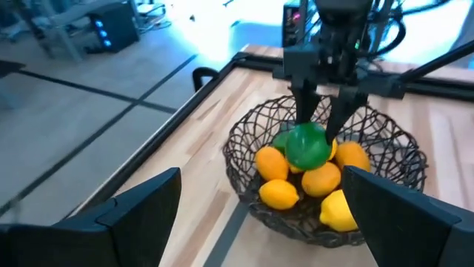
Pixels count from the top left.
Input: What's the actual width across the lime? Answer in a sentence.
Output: The width of the lime is 62 millimetres.
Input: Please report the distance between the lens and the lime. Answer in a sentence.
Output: The estimated depth of the lime from the camera is 345 millimetres.
